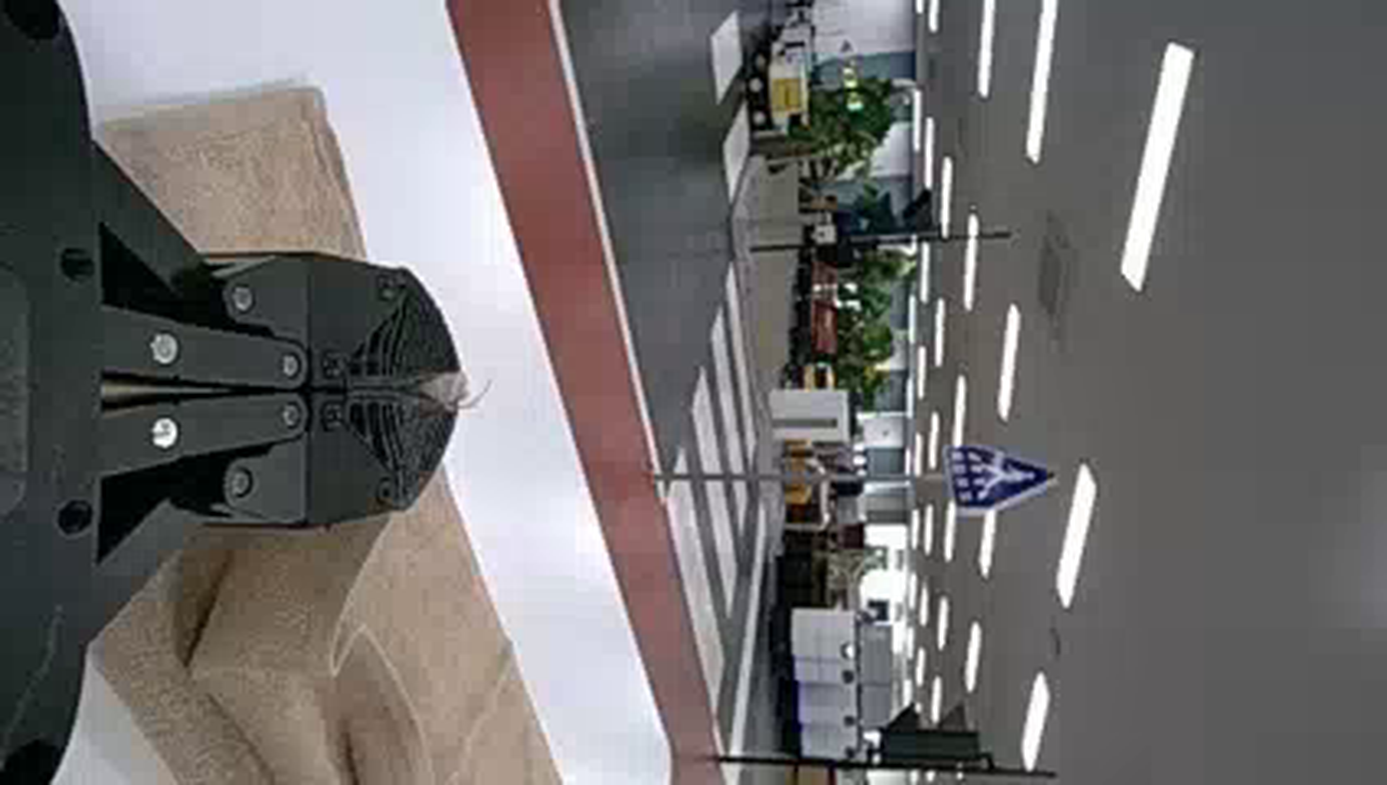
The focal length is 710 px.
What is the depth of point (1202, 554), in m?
3.410
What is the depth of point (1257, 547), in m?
2.932
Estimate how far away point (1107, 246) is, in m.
4.522
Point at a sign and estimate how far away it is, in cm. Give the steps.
Position in the image: (996, 482)
Edge pixels: (950, 480), (1054, 480)
Size in the image = 1054 - 950 = 104 px
Real size: about 46.9 cm
Distance from the camera = focal length * real size / size in the image = 710 * 46.9 / 104 = 320.2 cm
